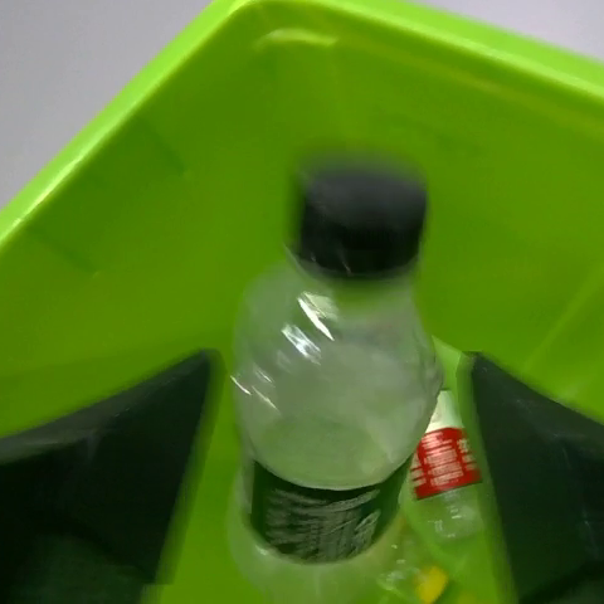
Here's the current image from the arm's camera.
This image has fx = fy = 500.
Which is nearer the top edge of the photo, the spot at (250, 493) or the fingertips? the fingertips
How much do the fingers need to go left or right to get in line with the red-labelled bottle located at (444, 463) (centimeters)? right by 8.2 centimeters
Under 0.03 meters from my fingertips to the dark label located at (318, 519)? no
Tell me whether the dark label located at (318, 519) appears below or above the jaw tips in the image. below
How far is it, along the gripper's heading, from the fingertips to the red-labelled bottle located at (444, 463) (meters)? approx. 0.088 meters
